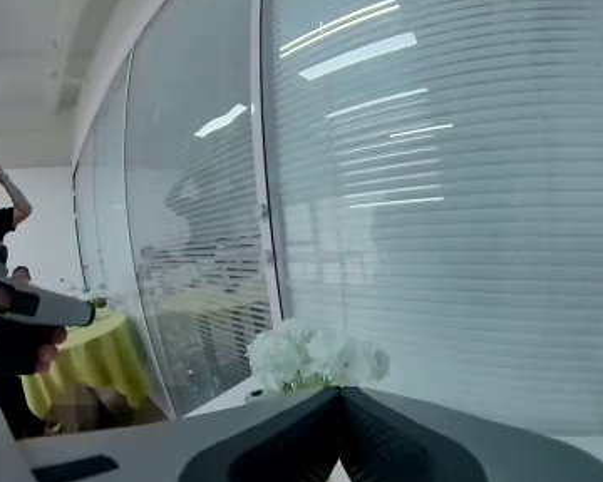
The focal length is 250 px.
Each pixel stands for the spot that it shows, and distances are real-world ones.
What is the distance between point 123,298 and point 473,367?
6.401ft

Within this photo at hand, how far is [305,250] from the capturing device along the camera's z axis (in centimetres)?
55.2

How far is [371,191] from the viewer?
1.461 feet

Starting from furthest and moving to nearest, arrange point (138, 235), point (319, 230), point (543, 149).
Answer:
point (138, 235)
point (319, 230)
point (543, 149)

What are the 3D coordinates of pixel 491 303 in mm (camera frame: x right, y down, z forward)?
(297, 95, 321)

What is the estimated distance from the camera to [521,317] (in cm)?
29.0

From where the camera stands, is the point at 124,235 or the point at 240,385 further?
the point at 124,235

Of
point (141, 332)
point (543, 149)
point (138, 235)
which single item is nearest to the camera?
point (543, 149)

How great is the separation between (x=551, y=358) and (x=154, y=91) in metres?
1.538

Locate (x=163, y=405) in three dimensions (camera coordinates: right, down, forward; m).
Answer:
(-0.973, 1.069, 1.436)

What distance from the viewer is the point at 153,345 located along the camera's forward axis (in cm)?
132.0

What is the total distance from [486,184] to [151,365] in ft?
6.094

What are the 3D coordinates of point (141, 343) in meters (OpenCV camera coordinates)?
(-1.050, 0.629, 1.460)

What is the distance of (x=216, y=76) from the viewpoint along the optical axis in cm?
70.9

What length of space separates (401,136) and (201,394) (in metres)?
1.239

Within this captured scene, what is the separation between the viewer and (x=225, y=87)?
68.3 centimetres

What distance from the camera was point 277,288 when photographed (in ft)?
1.956

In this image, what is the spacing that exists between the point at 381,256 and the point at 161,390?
166.7 centimetres

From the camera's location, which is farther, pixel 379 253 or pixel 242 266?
pixel 242 266

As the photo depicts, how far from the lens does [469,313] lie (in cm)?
34.4

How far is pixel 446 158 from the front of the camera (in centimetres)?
35.6

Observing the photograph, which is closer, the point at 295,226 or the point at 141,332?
the point at 295,226

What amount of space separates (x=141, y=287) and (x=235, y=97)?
3.605 feet
